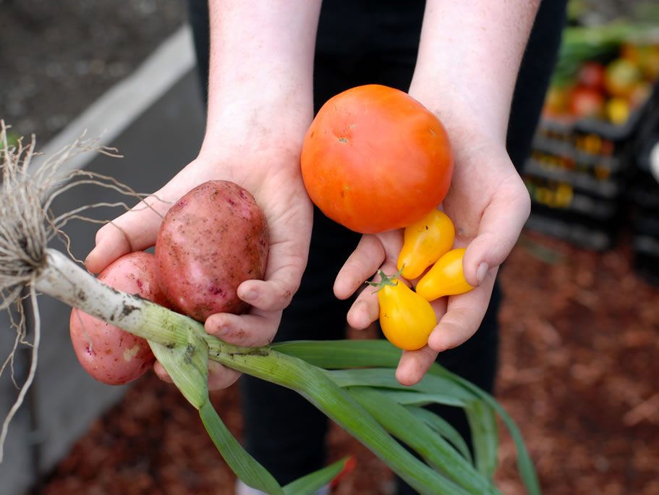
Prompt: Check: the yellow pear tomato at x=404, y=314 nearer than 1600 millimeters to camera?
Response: yes

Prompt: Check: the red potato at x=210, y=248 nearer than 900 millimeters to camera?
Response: yes

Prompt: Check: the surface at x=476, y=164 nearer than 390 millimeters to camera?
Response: no

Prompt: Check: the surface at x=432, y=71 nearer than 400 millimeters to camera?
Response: no

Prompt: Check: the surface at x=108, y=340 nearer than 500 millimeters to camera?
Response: no

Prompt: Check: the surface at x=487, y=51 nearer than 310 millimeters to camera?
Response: no

